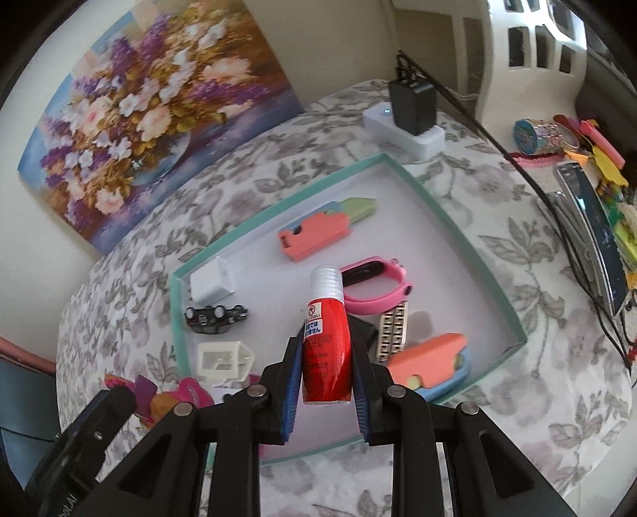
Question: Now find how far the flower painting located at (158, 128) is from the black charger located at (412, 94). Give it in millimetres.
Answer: ~413 millimetres

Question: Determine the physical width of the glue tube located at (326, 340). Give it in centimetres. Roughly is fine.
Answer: roughly 2 centimetres

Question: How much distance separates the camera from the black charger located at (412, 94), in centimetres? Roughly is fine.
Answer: 18 centimetres.

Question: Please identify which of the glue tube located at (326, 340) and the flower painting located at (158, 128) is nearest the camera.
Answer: That would be the glue tube.

